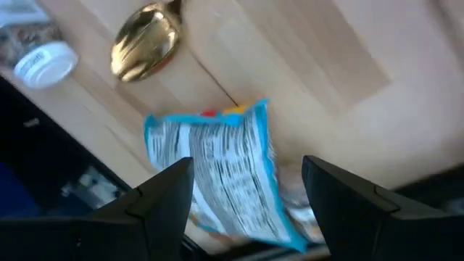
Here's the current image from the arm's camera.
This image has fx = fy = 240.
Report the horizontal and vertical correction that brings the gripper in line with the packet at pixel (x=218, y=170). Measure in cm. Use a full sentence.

Along its own axes, the gripper should go toward the packet at pixel (x=218, y=170) by 1.9 cm left and 3.0 cm down.

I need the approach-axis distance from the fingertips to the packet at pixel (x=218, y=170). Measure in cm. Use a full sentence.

The forward distance from the fingertips along the gripper's axis to the packet at pixel (x=218, y=170) is 4.8 cm.

